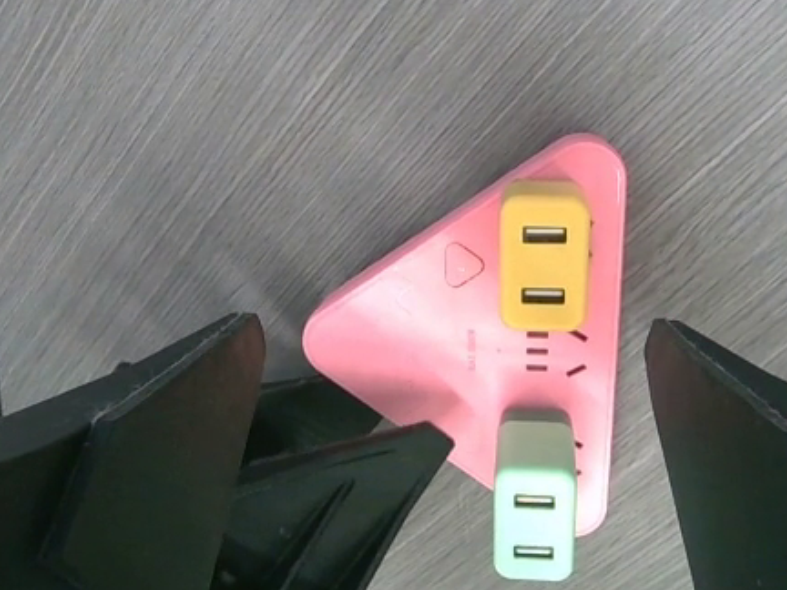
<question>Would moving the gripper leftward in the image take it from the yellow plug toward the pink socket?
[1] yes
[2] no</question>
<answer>1</answer>
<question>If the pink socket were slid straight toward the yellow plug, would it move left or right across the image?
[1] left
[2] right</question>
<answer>2</answer>
